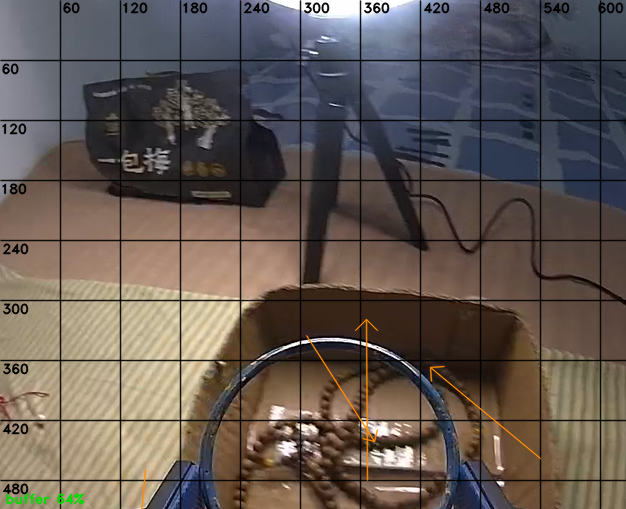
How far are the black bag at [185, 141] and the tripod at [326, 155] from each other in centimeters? 20
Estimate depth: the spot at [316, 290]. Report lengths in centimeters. 27
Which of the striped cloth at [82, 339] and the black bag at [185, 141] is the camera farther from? black bag
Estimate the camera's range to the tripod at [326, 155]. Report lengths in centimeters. 34
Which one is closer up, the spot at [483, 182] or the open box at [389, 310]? open box at [389, 310]
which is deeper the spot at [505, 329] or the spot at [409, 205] spot at [409, 205]
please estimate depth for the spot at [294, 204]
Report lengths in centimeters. 48
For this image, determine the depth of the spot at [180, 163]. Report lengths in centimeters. 47
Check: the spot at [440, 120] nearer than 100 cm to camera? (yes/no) Yes
